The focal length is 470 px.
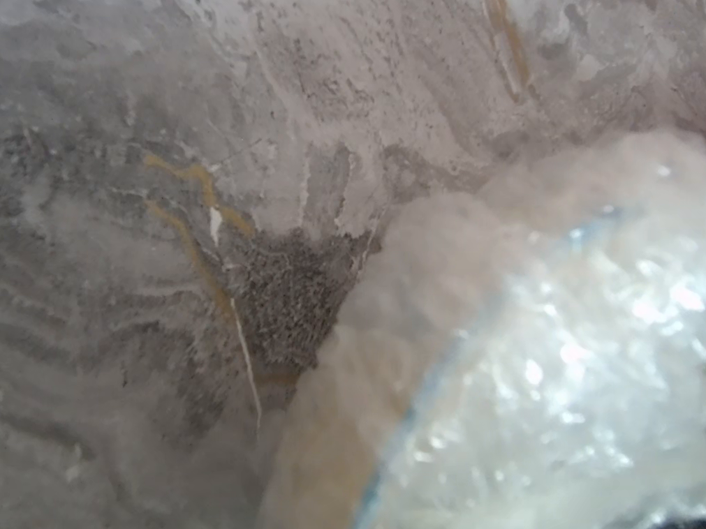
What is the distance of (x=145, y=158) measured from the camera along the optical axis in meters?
0.095

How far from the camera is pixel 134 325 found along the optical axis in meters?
0.096

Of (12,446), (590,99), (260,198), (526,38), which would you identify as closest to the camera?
(12,446)

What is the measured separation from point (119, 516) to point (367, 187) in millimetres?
89

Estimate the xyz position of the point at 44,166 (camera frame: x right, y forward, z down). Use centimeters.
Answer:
(-5.8, 8.5, -1.7)

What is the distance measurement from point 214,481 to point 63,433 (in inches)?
1.32

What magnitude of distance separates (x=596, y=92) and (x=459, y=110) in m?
0.072

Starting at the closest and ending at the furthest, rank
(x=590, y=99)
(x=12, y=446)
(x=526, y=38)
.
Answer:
(x=12, y=446), (x=526, y=38), (x=590, y=99)

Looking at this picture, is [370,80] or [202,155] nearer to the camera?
[202,155]

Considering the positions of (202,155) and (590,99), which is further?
(590,99)

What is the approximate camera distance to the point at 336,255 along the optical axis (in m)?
0.121

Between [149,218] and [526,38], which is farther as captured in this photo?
[526,38]

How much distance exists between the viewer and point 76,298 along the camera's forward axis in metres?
0.090

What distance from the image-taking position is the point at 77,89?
87mm

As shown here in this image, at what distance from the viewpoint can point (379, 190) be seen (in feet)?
0.417

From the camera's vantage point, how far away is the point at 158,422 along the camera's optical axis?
0.329ft

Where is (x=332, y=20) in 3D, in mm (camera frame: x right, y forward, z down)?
(-5, 116, -58)

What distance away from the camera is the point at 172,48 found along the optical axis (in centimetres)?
9.6

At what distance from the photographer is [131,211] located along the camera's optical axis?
9.4 centimetres

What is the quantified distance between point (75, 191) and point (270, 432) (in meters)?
0.066

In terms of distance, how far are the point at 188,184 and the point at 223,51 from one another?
0.029 m

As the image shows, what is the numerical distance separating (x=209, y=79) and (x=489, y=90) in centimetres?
9.0

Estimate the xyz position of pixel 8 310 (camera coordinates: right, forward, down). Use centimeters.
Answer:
(-6.4, 8.4, 0.8)
